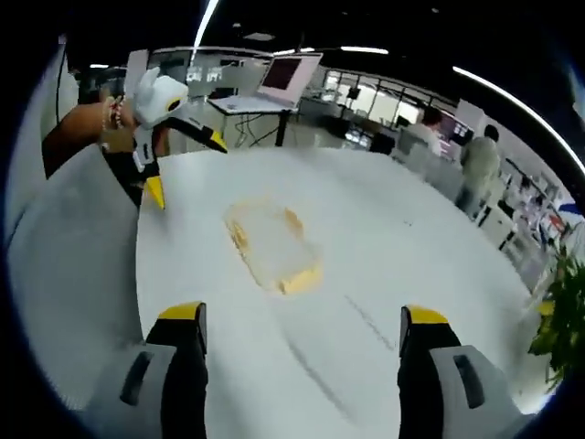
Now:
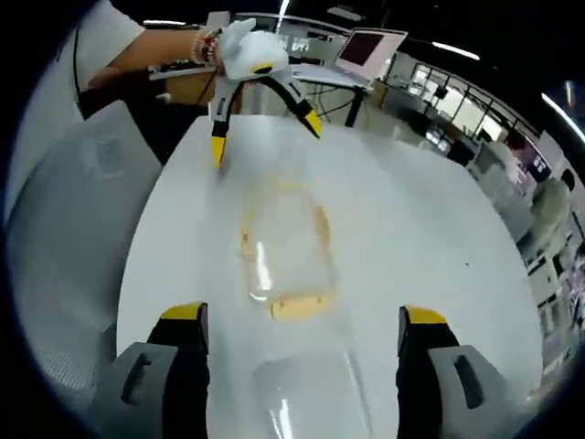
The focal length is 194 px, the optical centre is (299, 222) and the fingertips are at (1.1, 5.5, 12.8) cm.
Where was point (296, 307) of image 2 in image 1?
[298, 281]
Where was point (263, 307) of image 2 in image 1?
[273, 288]
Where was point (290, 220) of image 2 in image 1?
[267, 225]
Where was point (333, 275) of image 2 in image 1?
[314, 254]
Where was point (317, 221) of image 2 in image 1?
[288, 221]
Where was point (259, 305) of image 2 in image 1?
[271, 288]
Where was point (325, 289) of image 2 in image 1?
[314, 265]
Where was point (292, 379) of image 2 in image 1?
[315, 342]
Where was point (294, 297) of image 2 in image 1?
[294, 276]
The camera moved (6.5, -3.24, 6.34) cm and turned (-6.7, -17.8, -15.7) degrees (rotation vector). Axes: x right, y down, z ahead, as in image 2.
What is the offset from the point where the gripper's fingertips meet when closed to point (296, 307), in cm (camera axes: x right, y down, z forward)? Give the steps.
Match in image 1: (298, 281)
Lens distortion: small
Without the rotation = (298, 281) rotated by (6.7, 17.8, 15.7) degrees = (345, 265)
Shift in x = 345 − 296 = 49 px
Pixels from centre = 345 − 299 = 46 px
Depth = (focal length × move right − pixels from centre × move ahead) ÷ shift = (194 × 6.5 − 46 × 6.34) ÷ 49 = (1261 − 291.64) ÷ 49 = 969.36 ÷ 49 = 19.8 cm
Right of the camera ≈ -0.3 cm
Down from the camera ≈ 9.3 cm
From the fingertips = (right, down, depth) − fingertips = (-0.3, 9.3, 19.8) − (1.1, 5.5, 12.8) = (-1.4, 3.8, 7.0) cm
Between the fingers? no
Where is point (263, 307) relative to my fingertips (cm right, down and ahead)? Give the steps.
Match in image 1: (273, 288)
Lens distortion: small
Without the rotation = (273, 288) rotated by (6.7, 17.8, 15.7) degrees = (320, 262)
Shift in x = 320 − 263 = 57 px
Pixels from centre = 320 − 299 = 21 px
Depth = (focal length × move right − pixels from centre × move ahead) ÷ shift = (194 × 6.5 − 21 × 6.34) ÷ 57 = (1261 − 133.14) ÷ 57 = 1127.86 ÷ 57 = 19.8 cm
Right of the camera ≈ -4.0 cm
Down from the camera ≈ 9.4 cm
From the fingertips = (right, down, depth) − fingertips = (-4.0, 9.4, 19.8) − (1.1, 5.5, 12.8) = (-5.1, 3.9, 7.0) cm
Between the fingers? no
